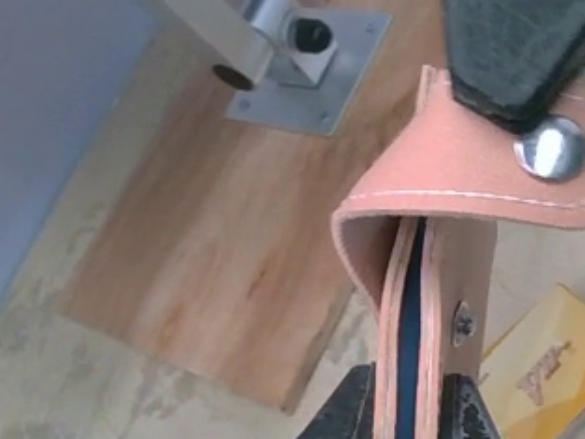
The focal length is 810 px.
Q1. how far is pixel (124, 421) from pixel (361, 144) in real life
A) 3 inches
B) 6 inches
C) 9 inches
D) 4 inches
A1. C)

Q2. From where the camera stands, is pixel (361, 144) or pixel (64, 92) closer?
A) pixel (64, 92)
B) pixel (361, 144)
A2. B)

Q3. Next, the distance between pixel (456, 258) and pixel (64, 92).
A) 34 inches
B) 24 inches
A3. B)

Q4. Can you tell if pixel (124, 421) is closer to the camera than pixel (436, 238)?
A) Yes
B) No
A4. B)

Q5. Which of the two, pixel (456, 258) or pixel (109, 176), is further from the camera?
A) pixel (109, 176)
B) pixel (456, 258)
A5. A)

